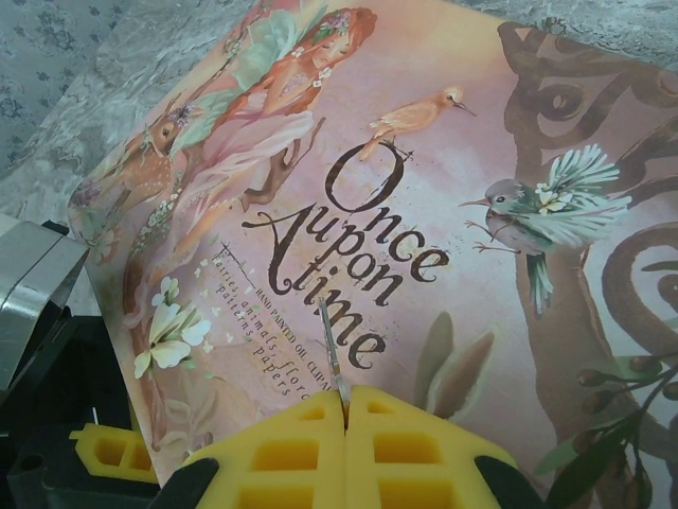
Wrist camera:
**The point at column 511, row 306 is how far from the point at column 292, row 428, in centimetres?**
That's roughly 5.8 centimetres.

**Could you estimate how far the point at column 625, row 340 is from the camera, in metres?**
Somewhere near 0.085 metres.

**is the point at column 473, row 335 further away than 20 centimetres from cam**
no

